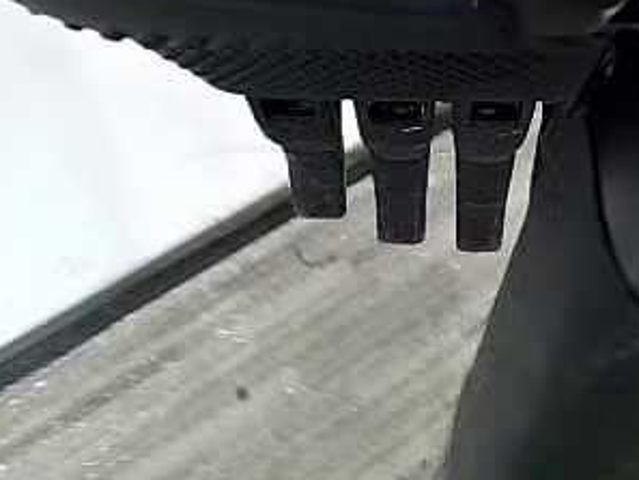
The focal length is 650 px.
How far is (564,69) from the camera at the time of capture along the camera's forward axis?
72 mm

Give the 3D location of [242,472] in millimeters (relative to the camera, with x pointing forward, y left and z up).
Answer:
(638, 66, -212)

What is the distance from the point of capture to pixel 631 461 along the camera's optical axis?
6.0 centimetres

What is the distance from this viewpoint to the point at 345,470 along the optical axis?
0.622 metres

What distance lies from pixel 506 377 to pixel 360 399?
0.566m

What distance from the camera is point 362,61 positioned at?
75mm

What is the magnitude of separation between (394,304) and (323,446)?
145 mm

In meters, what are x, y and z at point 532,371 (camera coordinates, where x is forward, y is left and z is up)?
(0.072, -0.024, -0.015)

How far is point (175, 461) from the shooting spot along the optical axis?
0.647 meters

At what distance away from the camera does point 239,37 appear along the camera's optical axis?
0.071 meters

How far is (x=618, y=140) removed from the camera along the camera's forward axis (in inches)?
2.20

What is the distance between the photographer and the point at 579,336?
6.0 cm

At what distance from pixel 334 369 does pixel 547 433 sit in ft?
1.887

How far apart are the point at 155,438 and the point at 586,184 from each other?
64.4 centimetres

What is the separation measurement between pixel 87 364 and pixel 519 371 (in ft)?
2.109

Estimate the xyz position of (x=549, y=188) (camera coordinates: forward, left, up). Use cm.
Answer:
(6.5, -2.4, 0.5)

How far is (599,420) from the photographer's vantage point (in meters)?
0.062
